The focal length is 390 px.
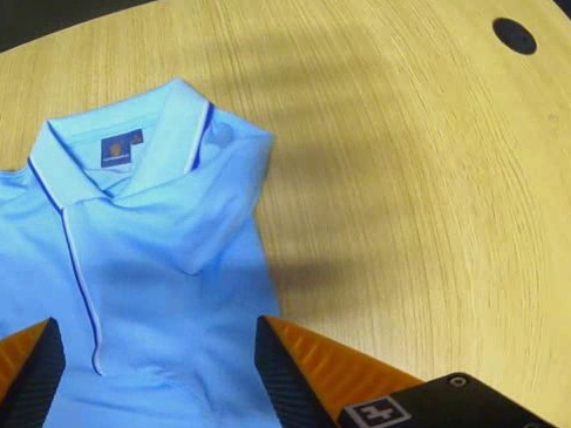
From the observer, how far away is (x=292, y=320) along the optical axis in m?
0.256

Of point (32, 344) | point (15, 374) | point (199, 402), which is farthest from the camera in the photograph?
point (199, 402)

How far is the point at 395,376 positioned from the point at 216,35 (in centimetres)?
35.7

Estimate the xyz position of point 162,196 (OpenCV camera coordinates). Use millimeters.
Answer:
(-92, -14, 269)

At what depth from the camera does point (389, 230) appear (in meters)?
0.273

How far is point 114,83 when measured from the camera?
319mm

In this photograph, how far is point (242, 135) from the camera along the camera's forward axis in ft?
0.945

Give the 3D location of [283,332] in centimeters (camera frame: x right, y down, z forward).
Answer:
(0.2, 5.2, 14.0)

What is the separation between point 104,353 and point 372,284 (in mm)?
200

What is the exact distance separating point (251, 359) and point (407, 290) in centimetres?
12.0

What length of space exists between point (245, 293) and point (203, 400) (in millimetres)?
92

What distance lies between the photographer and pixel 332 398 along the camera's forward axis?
0.097 meters

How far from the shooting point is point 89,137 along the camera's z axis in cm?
29.6

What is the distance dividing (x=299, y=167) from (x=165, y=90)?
0.456ft

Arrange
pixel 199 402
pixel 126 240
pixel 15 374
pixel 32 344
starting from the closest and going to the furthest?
pixel 15 374 < pixel 32 344 < pixel 199 402 < pixel 126 240

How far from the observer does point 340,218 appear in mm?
276

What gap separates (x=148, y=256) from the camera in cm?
25.7

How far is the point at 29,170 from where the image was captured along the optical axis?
28.0 centimetres

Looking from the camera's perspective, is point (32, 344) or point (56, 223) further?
point (56, 223)

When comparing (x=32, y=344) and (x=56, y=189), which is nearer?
(x=32, y=344)

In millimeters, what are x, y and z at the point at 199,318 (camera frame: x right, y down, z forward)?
(-55, 83, 248)

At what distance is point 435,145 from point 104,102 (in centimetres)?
30.6

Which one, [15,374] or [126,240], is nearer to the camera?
[15,374]
